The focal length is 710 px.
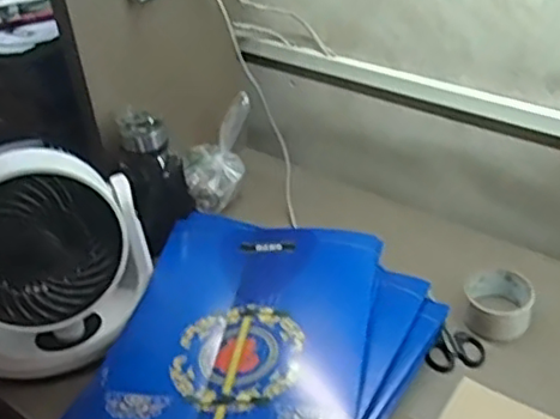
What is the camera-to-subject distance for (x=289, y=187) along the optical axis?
3.978 ft

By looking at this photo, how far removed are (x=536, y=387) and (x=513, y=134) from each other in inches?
16.32

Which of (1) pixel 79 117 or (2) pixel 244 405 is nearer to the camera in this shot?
(2) pixel 244 405

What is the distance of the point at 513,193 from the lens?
117.2 cm

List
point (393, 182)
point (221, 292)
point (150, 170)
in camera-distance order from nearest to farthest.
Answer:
point (221, 292) → point (150, 170) → point (393, 182)

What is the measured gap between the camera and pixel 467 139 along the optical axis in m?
1.173

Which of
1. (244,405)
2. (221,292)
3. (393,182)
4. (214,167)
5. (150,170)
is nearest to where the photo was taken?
(244,405)

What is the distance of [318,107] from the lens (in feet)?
4.401

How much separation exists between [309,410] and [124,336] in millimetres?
275

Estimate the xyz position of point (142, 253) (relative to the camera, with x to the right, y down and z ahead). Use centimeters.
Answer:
(-18.7, 5.9, 97.5)

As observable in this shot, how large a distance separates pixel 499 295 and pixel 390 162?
39.2 cm

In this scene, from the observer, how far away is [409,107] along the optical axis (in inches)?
47.74

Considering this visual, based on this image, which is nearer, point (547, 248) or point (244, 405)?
point (244, 405)

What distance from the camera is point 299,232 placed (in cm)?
101.6

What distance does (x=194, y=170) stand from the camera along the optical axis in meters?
1.186

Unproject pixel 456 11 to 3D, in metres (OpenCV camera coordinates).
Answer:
(0.268, -0.302, 1.068)

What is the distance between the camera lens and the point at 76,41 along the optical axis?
97.4 centimetres

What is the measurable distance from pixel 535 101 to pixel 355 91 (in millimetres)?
330

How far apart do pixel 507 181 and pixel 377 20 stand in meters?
0.341

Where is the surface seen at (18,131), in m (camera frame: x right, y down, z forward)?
(-0.420, -0.127, 1.147)

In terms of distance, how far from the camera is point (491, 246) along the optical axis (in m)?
1.080

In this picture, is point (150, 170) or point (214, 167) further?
point (214, 167)

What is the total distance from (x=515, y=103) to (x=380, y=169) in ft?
1.043
